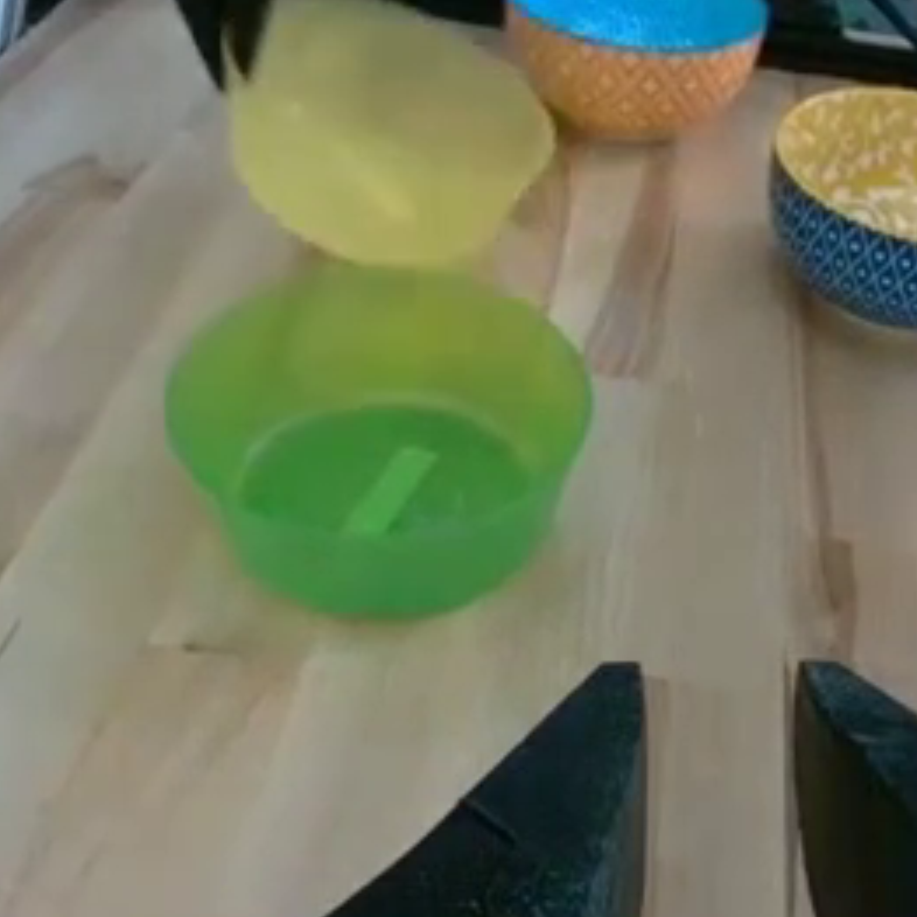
Q: Let's figure out how wide the green bowl @ column 379, row 393 is. In millimetres, please.
A: 113 mm
